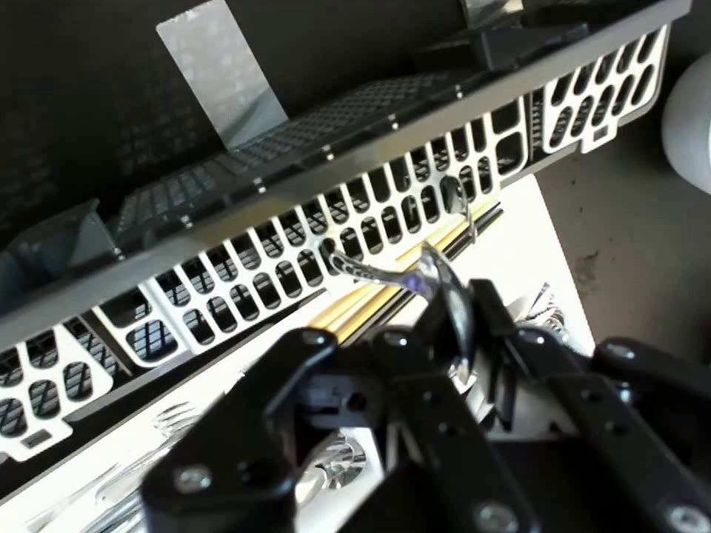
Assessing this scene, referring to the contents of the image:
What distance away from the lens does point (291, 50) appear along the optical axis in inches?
15.01

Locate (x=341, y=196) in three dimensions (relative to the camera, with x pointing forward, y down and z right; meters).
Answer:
(0.272, -0.035, -0.007)

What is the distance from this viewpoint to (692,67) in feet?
1.579

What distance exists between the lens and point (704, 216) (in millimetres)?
574

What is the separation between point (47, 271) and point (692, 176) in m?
0.521

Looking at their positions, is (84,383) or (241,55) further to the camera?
(241,55)

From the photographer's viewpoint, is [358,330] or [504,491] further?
[358,330]

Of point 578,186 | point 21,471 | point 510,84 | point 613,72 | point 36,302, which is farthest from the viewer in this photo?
point 578,186

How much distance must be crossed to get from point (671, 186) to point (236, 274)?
47.8 centimetres

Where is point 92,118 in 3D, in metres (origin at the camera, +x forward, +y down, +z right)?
(0.349, -0.095, -0.167)

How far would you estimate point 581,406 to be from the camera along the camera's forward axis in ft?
0.310

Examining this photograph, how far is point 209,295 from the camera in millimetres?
262

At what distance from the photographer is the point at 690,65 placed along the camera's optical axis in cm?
50.6

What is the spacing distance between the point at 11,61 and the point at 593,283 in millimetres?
512

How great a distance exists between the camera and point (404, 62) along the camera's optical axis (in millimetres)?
414

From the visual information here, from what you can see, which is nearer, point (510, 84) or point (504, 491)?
point (504, 491)

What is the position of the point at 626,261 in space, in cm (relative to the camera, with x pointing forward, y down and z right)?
(55.1, -0.5, 27.7)

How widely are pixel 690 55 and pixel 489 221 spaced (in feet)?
0.847

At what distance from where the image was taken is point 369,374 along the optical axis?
0.373 ft

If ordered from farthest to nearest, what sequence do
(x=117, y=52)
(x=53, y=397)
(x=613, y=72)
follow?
(x=117, y=52), (x=613, y=72), (x=53, y=397)

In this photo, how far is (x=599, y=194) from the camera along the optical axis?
0.513 meters

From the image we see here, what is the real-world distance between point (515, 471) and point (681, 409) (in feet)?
0.142

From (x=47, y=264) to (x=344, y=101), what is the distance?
214 millimetres
